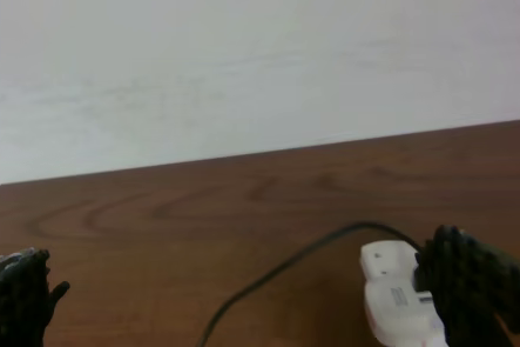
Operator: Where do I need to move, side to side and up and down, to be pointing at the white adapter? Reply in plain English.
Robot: The horizontal and vertical correction to target the white adapter is 0.145 meters to the right and 0.188 meters down.
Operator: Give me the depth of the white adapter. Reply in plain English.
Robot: From where the picture was taken, the white adapter is about 0.311 meters away.
